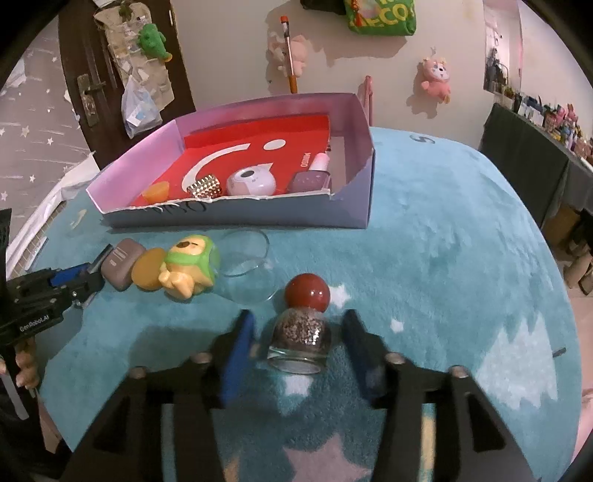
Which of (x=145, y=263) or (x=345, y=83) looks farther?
(x=345, y=83)

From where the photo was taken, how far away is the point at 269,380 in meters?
0.109

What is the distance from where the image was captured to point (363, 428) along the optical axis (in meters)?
0.086

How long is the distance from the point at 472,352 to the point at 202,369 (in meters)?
0.143

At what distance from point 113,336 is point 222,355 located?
5.29 inches

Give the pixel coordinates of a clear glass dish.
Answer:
(247,256)

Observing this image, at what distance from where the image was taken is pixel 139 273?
150mm

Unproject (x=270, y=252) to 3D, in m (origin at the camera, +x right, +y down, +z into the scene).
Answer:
(-0.019, -0.004, 0.168)

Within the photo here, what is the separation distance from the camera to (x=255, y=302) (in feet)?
0.468

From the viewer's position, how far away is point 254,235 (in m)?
0.180

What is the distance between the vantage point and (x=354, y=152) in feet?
0.842

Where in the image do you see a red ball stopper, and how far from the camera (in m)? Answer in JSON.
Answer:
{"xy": [307, 292], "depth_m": 0.113}

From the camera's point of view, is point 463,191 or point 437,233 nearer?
point 437,233

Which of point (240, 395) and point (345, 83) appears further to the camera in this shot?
point (345, 83)

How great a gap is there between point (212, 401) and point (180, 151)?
0.409 metres

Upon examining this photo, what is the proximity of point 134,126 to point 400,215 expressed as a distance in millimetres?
1067

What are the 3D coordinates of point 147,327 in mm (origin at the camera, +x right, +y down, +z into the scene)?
(-110, 52, 136)

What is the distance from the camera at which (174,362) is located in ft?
0.389

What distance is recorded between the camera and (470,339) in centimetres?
10.3
